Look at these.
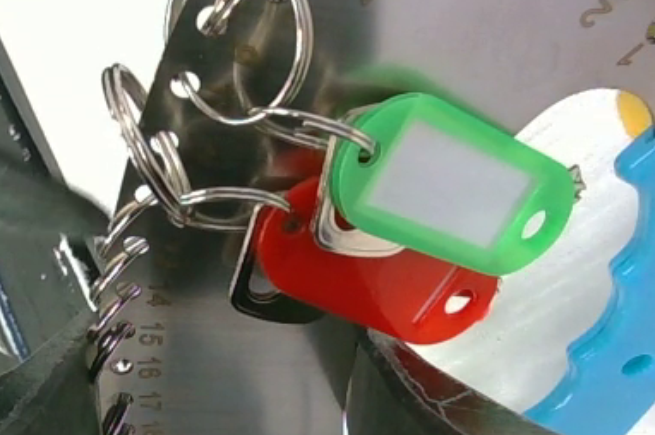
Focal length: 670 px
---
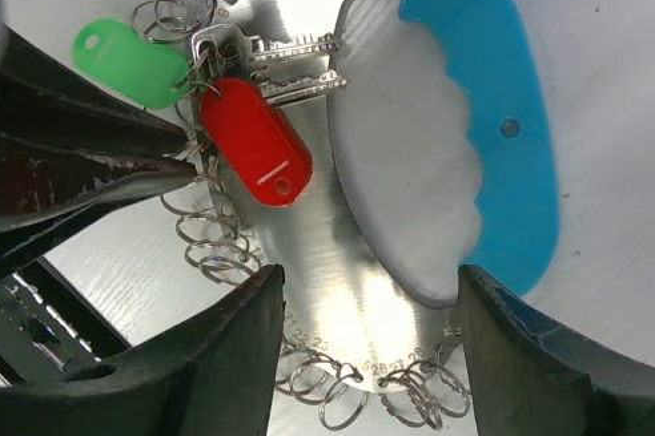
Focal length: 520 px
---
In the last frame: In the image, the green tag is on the left.
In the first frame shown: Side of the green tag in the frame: right.
